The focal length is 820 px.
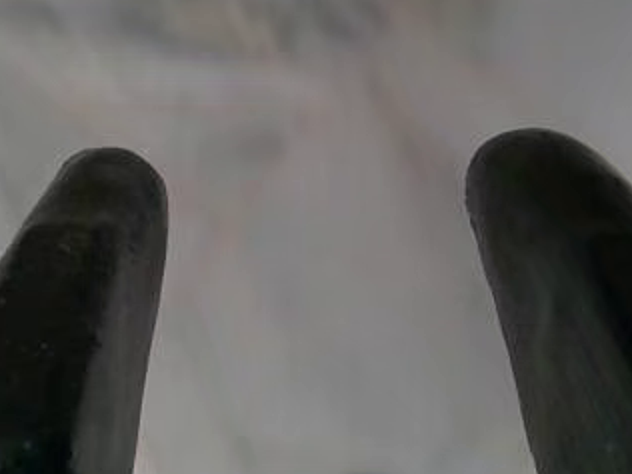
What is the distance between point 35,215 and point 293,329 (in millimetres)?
609

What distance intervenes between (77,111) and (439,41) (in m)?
0.342

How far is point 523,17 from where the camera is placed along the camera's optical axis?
2.503 ft

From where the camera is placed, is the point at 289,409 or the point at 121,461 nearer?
the point at 121,461

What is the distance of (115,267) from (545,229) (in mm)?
45

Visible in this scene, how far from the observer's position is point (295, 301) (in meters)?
0.689

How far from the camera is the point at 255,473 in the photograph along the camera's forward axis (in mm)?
669

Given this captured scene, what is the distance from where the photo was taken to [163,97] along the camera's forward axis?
728 millimetres

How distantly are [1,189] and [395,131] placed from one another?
35.6cm

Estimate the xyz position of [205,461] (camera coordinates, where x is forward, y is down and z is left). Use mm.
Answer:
(669, 178, 90)

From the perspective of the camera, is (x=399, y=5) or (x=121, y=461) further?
(x=399, y=5)

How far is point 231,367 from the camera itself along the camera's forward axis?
2.232ft

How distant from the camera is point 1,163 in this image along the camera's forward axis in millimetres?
719

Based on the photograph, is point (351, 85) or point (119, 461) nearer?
point (119, 461)

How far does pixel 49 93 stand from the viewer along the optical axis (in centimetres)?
73.6

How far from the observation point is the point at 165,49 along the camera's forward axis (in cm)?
74.2

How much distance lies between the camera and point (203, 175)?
70.7cm

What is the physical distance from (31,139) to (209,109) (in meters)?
0.166

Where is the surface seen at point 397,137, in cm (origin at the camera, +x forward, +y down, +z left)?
(71.8, -8.9, -7.1)

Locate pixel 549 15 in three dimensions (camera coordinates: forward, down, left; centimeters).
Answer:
(76.7, -21.2, -22.2)

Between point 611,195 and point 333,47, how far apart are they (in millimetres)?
673
